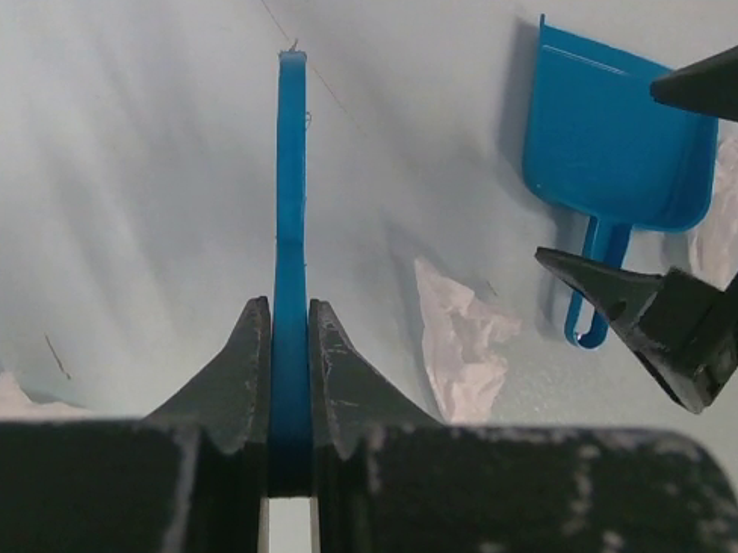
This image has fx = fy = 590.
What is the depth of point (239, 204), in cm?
32.3
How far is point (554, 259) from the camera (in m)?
0.238
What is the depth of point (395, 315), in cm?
32.8
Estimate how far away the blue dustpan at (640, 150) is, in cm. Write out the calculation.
True span ≈ 11.4 cm
Edges: (527, 135), (714, 160)
Apparent span = √((714 - 527)² + (160 - 135)²) = 189 px
Depth = focal length · true span / apparent span = 590 · 11.4 / 189 = 35.6 cm
